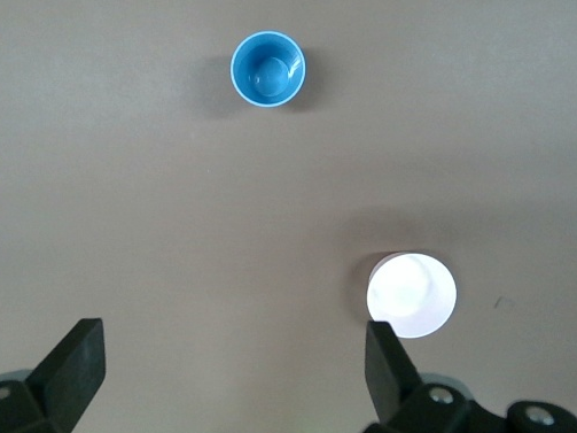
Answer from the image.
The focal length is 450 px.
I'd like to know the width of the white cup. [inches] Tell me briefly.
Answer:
About 4.8 inches, judging by the image.
